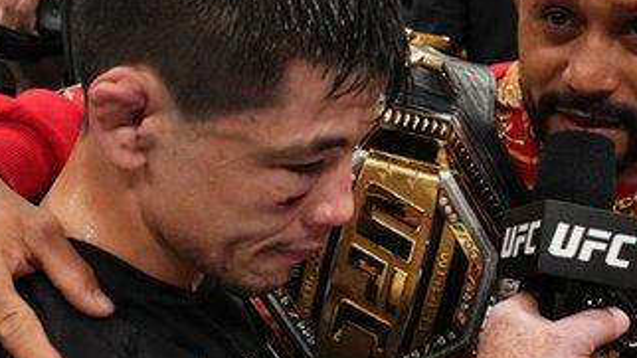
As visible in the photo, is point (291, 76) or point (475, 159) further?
point (475, 159)

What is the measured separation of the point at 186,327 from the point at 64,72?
755 mm

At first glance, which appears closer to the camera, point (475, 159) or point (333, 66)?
point (333, 66)

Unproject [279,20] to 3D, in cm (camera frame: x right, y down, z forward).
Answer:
(-3, -11, 78)

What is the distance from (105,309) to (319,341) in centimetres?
24

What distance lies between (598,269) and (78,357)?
35 centimetres

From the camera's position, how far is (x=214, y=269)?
84 centimetres

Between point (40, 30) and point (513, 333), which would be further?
point (40, 30)

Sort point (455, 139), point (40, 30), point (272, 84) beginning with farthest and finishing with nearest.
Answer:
point (40, 30), point (455, 139), point (272, 84)

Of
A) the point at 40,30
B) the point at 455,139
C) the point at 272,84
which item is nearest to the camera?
the point at 272,84

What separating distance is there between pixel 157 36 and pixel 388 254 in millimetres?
281

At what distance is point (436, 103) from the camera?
1.00m

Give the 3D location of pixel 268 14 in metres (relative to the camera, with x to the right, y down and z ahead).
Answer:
(-0.03, -0.11, 0.78)

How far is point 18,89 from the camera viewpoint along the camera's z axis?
1610 mm

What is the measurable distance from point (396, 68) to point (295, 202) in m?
0.13

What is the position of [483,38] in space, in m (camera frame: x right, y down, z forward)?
(0.30, -0.25, 2.09)

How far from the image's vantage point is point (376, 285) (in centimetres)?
96

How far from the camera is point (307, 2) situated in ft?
2.58

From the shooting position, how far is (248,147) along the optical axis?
0.80 meters

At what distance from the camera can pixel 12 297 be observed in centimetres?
80

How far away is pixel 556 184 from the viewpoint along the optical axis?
837mm

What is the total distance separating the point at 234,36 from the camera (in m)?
0.78

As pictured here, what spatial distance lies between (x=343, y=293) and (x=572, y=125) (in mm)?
249
